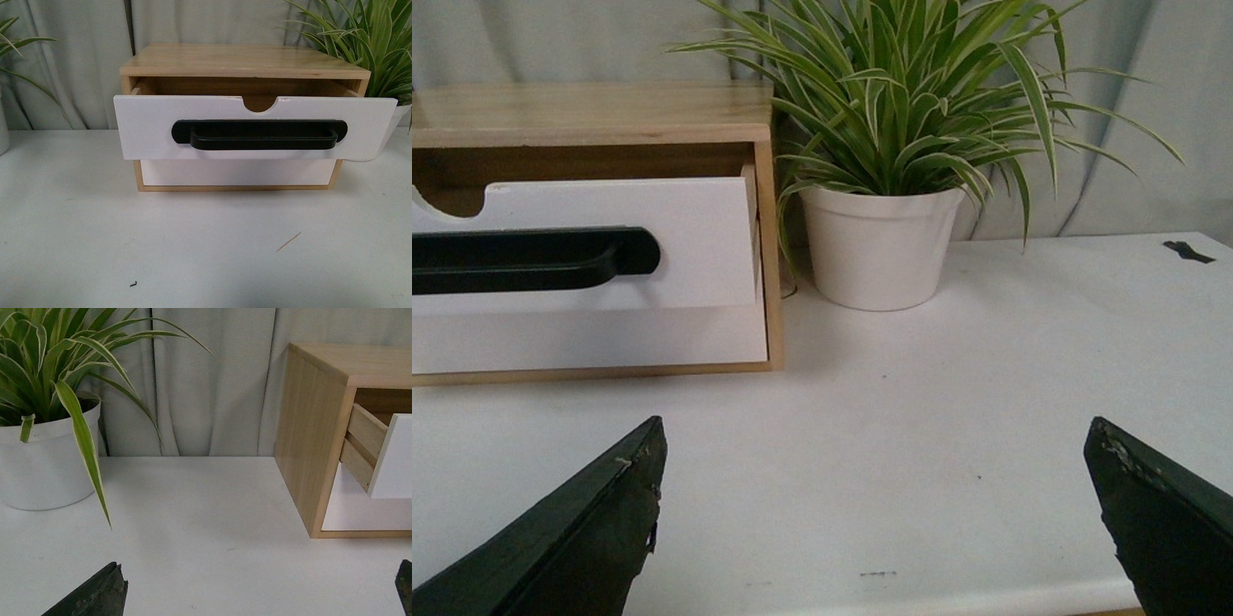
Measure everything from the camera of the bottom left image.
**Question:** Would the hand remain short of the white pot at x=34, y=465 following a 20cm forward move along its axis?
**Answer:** Yep.

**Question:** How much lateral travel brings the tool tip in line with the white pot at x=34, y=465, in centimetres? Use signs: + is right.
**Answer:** -25.5

